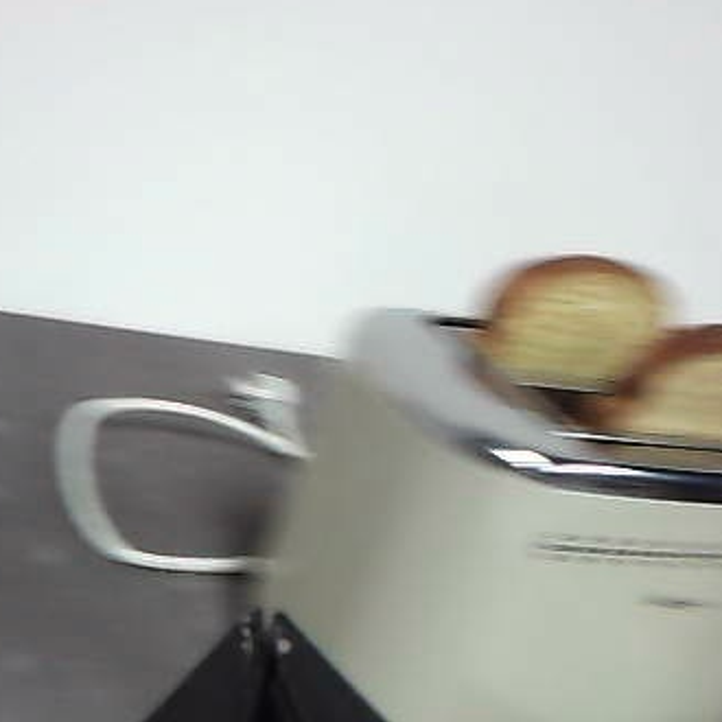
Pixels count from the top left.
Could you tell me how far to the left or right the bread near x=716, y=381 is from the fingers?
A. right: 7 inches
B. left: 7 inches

A

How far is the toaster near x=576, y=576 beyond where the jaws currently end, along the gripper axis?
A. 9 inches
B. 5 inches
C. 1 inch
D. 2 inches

A

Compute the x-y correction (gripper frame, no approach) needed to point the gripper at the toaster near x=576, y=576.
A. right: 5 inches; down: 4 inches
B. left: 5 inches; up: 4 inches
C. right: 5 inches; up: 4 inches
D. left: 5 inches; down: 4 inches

A

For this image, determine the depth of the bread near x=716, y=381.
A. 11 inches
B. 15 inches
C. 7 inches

B

